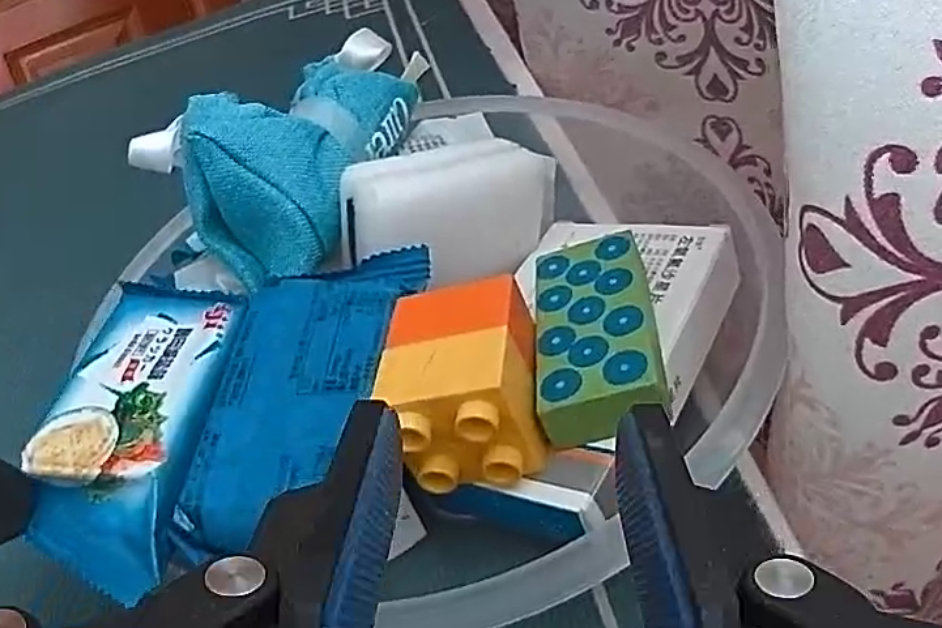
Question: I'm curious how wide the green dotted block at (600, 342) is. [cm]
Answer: 2.9 cm

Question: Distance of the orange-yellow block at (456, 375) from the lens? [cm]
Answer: 17.3 cm

